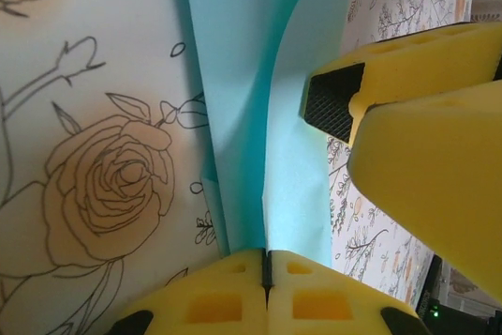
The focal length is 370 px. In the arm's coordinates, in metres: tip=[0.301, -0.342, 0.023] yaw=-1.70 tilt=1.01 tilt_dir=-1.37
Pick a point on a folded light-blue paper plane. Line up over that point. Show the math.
Folded light-blue paper plane: pixel (245, 49)
Spot straight below the gripper: (238, 259)
Gap right in the picture: about -0.001 m
Gap up in the picture: about 0.055 m
Picture right, in the arm's axes = (cos(yaw), sin(yaw)) = (cos(-1.70), sin(-1.70)) = (-0.129, -0.992)
Picture up, in the arm's axes = (-sin(yaw), cos(yaw)) = (0.992, -0.129)
Move = gap right * picture right + gap up * picture up = -0.001 * (-0.129, -0.992) + 0.055 * (0.992, -0.129) = (0.055, -0.006) m
New position = tip + move = (0.301, -0.342) + (0.055, -0.006) = (0.356, -0.348) m
Distance to move = sqrt(0.055^2 + (-0.006)^2) = 0.055 m
Lined up already (within 0.02 m)? 0.055 >= 0.02, so no
